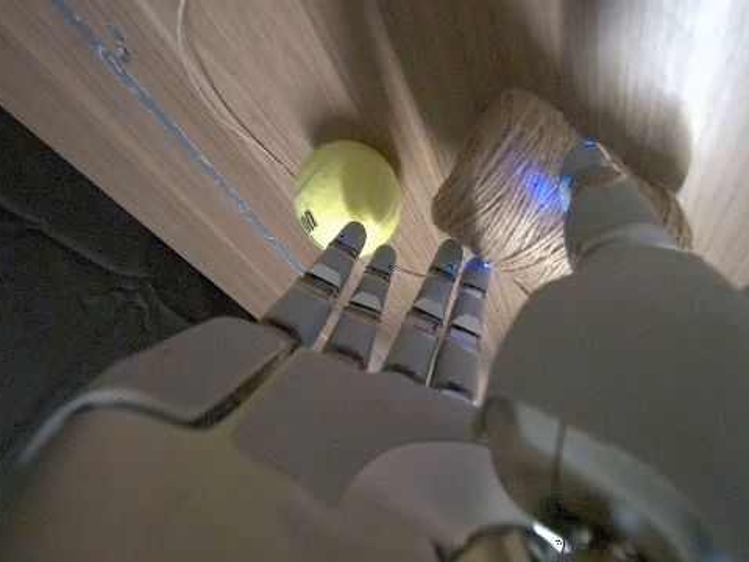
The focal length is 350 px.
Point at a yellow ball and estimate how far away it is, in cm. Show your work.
Position in the image: (347, 186)
Endpoints: (295, 187), (402, 202)
Span in the image = sqrt((402 - 295)^2 + (202 - 187)^2) = 108 px
Actual span ≈ 6.3 cm
Depth = focal length * actual span / span in the image = 350 * 6.3 / 108 = 20.4 cm
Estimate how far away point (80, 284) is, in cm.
43.7
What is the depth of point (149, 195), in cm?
41.5
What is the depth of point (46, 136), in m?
0.391
